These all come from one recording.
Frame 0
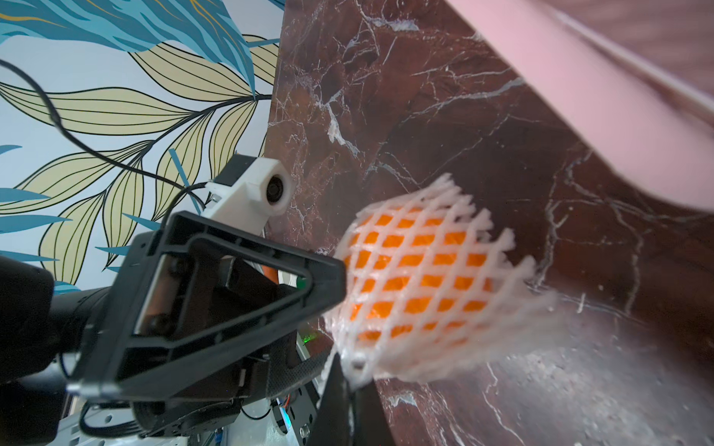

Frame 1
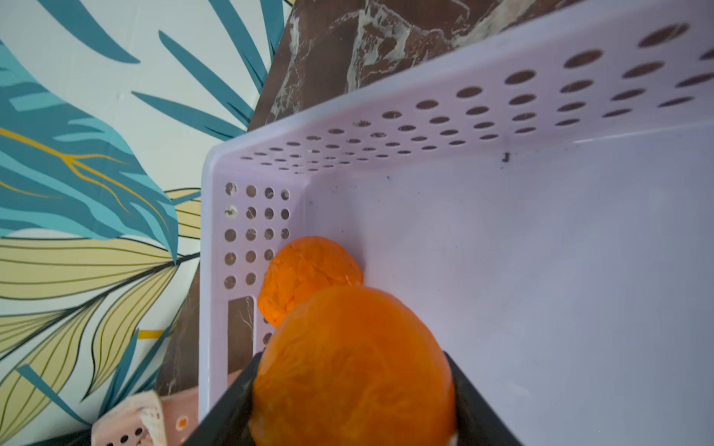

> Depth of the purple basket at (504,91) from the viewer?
Approximately 88 mm.
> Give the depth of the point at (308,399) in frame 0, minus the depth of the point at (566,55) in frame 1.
233 mm.
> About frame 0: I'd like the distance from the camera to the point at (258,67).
Approximately 476 mm.
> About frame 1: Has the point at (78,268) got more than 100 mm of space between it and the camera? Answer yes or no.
Yes.
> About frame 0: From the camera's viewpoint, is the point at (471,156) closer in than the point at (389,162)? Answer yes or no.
Yes.
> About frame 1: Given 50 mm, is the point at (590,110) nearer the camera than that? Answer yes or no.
No.
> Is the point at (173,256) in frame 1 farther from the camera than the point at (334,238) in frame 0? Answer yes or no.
Yes.
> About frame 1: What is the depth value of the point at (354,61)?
Approximately 202 mm.
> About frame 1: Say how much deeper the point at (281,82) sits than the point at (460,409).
Approximately 185 mm.
